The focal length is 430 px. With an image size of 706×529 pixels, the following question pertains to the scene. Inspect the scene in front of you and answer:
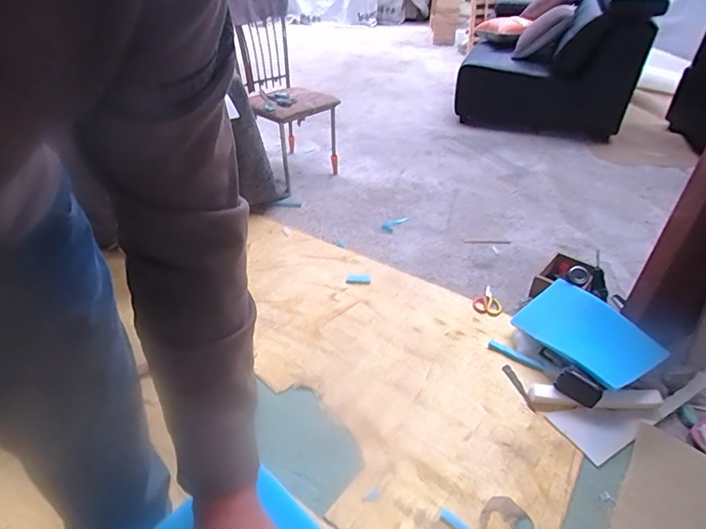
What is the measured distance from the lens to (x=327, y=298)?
161.1cm

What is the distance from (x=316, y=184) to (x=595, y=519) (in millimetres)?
1922

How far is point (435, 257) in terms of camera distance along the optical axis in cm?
189.3

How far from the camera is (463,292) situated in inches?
65.00

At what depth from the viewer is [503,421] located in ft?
3.935

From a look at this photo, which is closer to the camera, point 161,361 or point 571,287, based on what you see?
point 161,361

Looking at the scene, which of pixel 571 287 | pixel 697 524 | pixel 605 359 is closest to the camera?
pixel 697 524

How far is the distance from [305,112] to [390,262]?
0.943 metres

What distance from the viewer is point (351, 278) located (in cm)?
177.0

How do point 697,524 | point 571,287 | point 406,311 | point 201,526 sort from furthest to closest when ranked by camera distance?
point 406,311 → point 571,287 → point 697,524 → point 201,526

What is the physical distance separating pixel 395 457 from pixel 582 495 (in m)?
0.445

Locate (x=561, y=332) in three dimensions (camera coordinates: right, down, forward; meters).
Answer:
(0.653, 0.212, 1.359)

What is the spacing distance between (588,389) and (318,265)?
110.3 centimetres

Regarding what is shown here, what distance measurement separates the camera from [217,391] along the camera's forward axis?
0.348 m

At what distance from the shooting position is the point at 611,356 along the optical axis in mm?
1231

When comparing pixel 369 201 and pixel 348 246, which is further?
pixel 369 201

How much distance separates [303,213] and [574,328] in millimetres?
1345

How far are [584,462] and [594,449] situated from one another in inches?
1.74

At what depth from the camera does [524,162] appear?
246.2 centimetres

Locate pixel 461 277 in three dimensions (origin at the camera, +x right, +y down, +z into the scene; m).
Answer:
(0.436, 0.050, 1.740)

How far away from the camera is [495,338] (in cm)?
144.9

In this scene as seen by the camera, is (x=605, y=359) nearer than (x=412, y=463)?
No

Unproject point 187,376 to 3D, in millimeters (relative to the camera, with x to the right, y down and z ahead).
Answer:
(-137, 92, 358)
